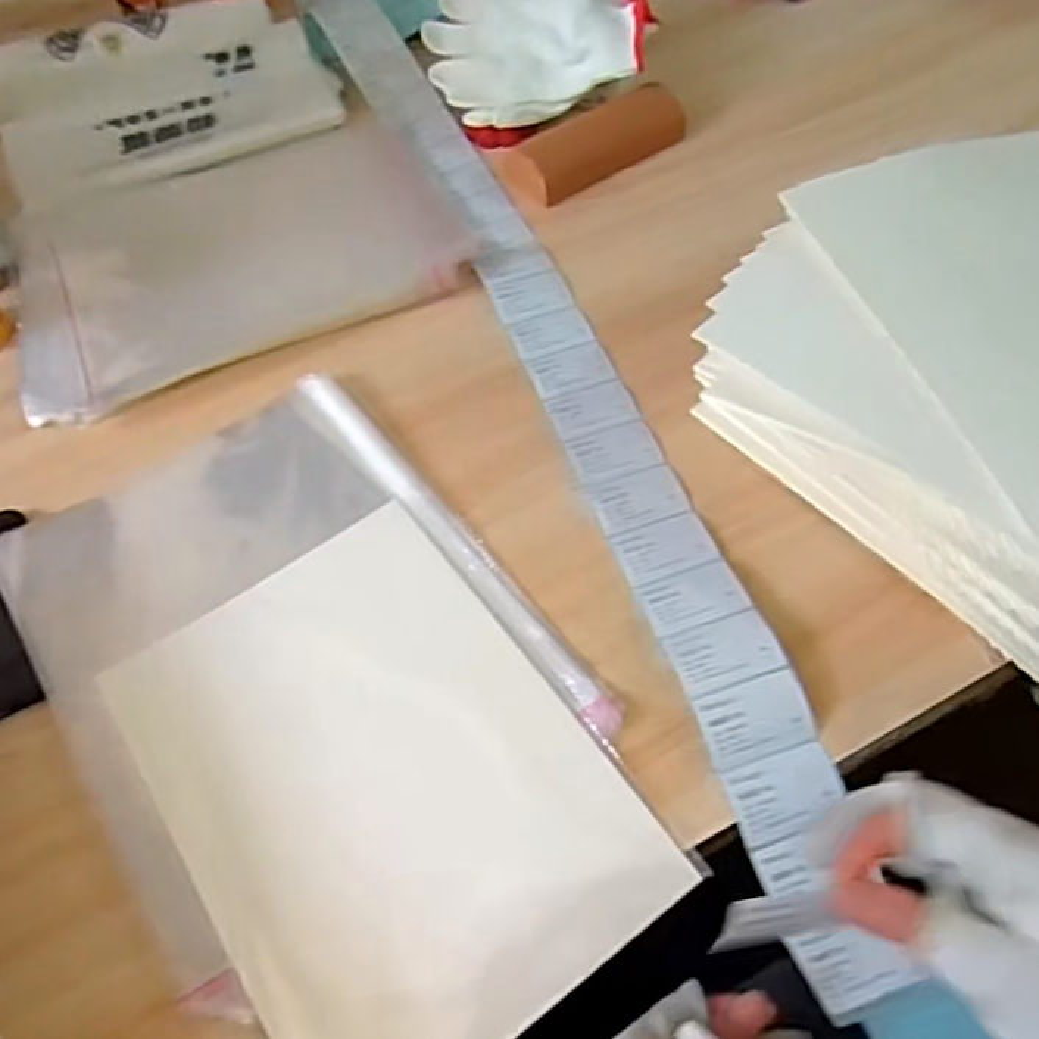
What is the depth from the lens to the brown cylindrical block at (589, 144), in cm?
76.0
